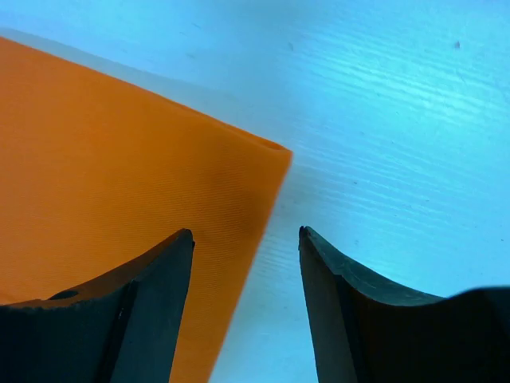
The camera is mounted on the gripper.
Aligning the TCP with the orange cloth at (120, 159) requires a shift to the left.
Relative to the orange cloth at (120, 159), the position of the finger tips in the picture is lower.
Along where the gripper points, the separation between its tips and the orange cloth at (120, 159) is 0.059 m.
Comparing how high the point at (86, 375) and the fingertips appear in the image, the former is lower.
